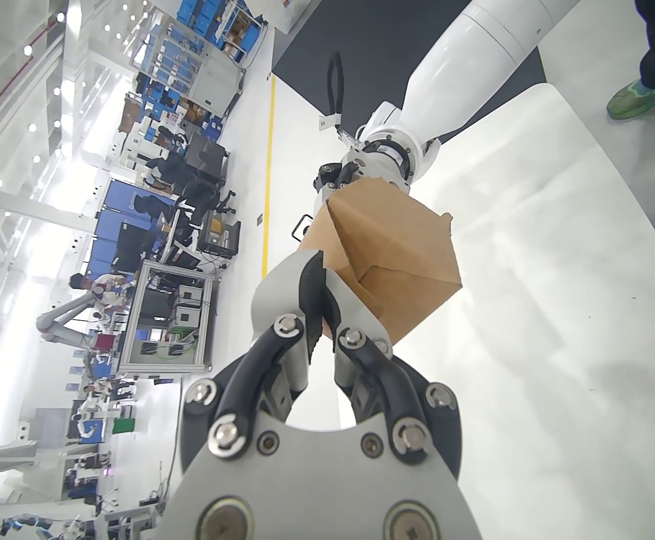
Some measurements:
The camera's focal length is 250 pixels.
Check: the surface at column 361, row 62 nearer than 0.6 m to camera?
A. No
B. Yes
A
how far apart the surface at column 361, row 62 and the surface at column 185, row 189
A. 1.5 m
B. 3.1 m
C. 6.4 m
B
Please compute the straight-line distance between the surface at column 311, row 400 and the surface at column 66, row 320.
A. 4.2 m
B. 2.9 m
B
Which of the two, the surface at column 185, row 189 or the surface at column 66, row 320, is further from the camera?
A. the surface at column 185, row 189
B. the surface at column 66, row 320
A
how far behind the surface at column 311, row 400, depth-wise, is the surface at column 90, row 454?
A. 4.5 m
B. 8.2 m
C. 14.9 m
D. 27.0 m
A
